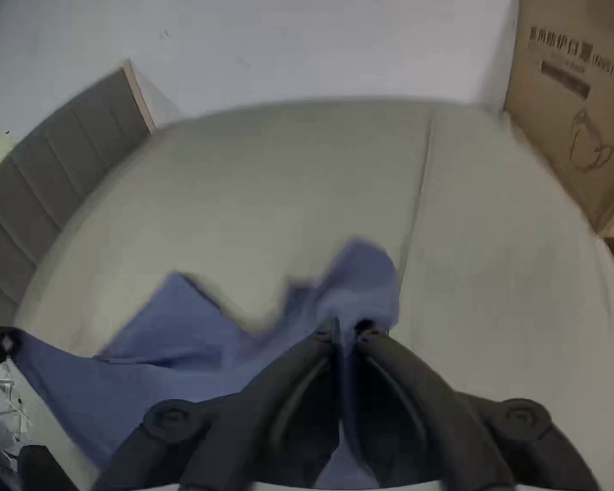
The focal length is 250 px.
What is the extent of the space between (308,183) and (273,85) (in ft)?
1.843

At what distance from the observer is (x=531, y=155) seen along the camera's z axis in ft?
1.195

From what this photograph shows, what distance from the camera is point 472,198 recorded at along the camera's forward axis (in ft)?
1.082

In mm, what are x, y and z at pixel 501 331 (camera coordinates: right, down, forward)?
(213, 105, 207)

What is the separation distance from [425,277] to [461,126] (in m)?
0.449

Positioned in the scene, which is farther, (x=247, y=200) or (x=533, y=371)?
(x=247, y=200)

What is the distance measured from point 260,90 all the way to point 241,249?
27.24 inches

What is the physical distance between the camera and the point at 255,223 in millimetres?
394

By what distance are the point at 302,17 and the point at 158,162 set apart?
2.103 ft

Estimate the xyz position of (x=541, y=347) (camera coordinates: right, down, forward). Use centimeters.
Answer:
(26.0, 12.9, 17.7)

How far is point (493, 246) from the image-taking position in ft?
0.890

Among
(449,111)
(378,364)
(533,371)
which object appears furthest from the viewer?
(449,111)

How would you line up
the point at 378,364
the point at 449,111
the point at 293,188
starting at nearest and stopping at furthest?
the point at 378,364
the point at 293,188
the point at 449,111

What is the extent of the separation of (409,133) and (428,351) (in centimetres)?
46.1

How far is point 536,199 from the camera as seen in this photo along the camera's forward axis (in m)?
0.294

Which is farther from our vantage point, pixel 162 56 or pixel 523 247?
pixel 162 56

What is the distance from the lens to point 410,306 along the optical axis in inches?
10.12

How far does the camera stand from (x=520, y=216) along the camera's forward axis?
0.937 ft

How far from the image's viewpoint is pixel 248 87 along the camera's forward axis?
762 mm

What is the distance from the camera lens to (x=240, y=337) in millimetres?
271

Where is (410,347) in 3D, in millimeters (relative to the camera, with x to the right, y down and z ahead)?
(105, 111, 230)

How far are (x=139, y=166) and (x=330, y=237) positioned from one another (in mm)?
758

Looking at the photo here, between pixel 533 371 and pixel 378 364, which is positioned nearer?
pixel 378 364
